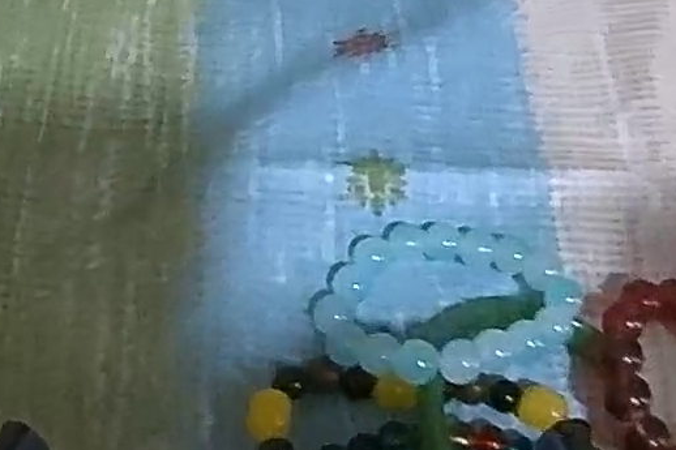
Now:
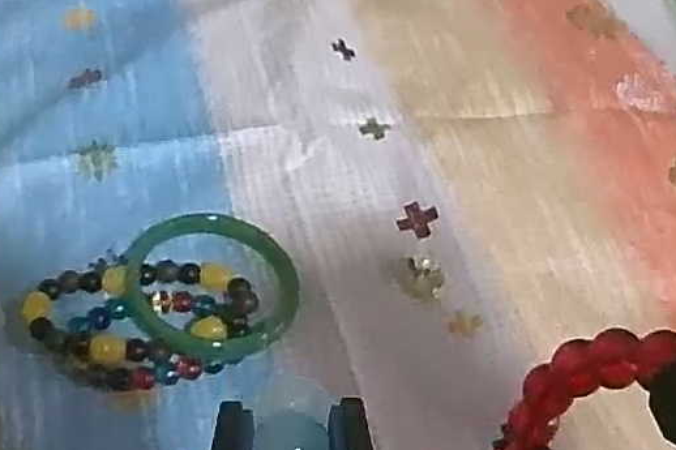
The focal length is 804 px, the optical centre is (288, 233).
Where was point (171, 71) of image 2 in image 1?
[486, 55]
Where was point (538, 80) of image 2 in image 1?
out of view
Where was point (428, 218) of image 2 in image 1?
out of view
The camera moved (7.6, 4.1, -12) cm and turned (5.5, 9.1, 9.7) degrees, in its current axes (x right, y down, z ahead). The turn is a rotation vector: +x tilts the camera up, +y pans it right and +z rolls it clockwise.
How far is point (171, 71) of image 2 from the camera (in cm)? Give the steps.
Same point in image 1: (486, 55)
Lens distortion: too large to triangulate
Depth ≈ 40.8 cm
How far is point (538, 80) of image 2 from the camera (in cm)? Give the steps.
Same point in image 1: out of view, so can't triangulate
Depth ≈ 45.0 cm
